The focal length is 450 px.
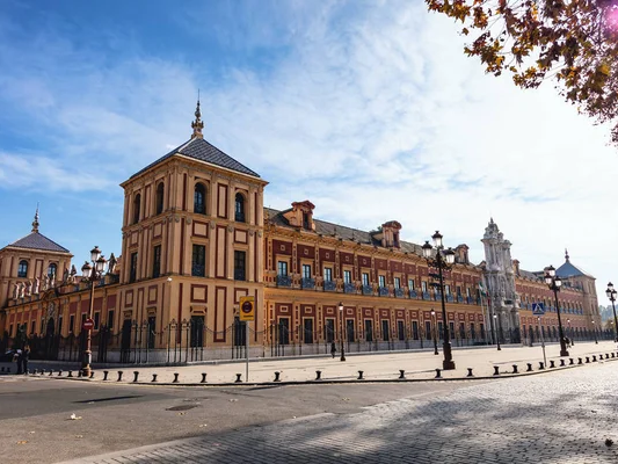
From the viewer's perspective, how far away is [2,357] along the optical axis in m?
39.5

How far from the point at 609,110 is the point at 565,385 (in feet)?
23.2

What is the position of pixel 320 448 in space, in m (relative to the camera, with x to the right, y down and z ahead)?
(0.15, 2.76, 5.76)

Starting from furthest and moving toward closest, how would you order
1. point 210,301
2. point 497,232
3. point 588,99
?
point 497,232 > point 210,301 > point 588,99

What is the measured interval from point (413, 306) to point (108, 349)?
27.5 meters

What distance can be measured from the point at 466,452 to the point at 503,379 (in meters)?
9.37

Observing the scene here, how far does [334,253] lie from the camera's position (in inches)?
1490

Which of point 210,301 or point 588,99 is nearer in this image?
point 588,99

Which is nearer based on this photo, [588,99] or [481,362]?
[588,99]

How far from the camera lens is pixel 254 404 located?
9954 mm

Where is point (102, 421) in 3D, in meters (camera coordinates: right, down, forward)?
(-3.68, 3.38, 8.04)

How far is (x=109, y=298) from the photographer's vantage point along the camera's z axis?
104 feet

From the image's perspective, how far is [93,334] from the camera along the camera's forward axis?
32269 mm

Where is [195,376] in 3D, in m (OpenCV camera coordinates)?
(-4.38, 5.56, 17.36)

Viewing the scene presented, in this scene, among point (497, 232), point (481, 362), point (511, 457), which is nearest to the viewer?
point (511, 457)

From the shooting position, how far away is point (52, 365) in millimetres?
28691

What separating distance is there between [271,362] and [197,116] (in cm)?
1865

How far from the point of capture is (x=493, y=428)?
666 cm

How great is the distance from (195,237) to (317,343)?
12905 mm

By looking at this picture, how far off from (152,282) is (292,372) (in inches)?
511

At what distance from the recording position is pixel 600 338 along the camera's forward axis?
7837 centimetres

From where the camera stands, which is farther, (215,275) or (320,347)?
(320,347)

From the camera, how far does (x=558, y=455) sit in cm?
520
